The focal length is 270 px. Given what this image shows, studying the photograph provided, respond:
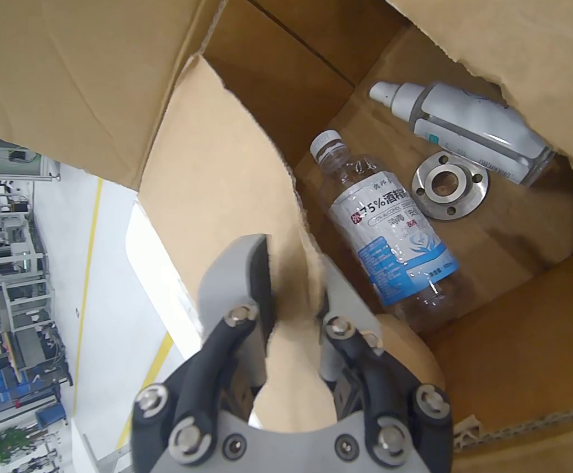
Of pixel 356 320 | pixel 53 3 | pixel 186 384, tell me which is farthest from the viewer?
pixel 53 3

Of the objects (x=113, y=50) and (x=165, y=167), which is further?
(x=165, y=167)

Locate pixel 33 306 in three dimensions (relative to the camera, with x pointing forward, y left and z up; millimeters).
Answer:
(3774, 3817, -1034)

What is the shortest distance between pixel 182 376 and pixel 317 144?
21.1 cm

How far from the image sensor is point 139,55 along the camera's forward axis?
0.518 ft

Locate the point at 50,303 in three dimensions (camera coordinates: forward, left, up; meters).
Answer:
(3.924, 3.662, -1.017)

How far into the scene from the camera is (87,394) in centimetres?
335.0

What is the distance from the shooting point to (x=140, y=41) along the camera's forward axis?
15.3cm

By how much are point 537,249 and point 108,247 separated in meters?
2.71

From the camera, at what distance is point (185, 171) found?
0.18m

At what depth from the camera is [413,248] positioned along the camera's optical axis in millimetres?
188

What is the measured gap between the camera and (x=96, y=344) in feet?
9.18

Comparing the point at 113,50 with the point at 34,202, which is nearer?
the point at 113,50

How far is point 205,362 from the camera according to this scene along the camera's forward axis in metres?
0.07

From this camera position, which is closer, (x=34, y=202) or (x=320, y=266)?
(x=320, y=266)

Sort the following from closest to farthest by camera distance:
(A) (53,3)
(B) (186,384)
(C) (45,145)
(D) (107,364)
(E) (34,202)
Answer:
(B) (186,384) < (A) (53,3) < (C) (45,145) < (D) (107,364) < (E) (34,202)

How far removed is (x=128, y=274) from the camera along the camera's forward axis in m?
2.09

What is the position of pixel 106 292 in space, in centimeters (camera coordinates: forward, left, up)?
(242.3, 169.0, -52.1)

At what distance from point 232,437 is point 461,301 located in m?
0.23

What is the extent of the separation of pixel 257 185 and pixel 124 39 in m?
0.11

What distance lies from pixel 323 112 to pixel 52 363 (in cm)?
544.0

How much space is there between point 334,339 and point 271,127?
7.97 inches

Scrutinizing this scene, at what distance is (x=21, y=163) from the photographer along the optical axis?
265.3 cm
